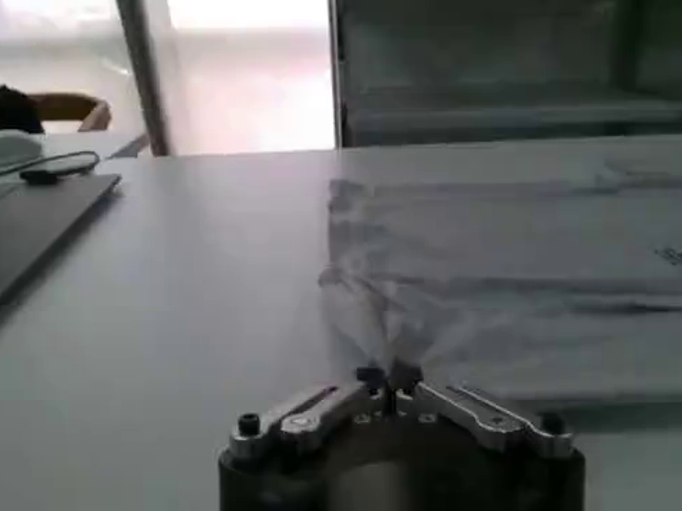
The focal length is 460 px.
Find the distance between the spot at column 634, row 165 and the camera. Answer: About 20.5 inches.
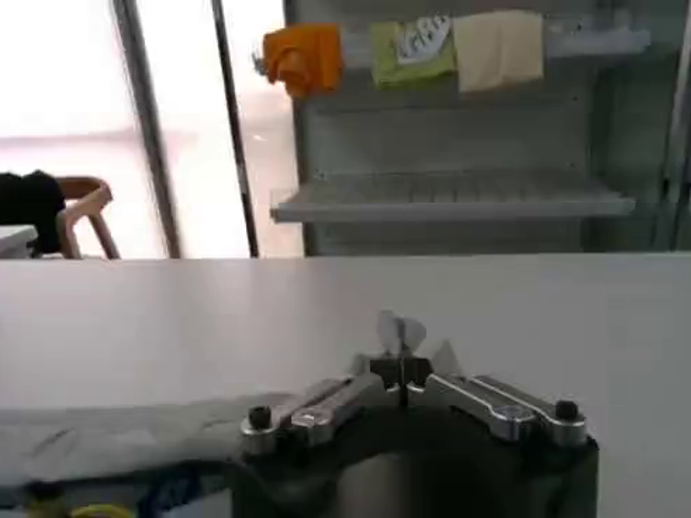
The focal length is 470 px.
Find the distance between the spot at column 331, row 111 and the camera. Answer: About 58.9 inches.
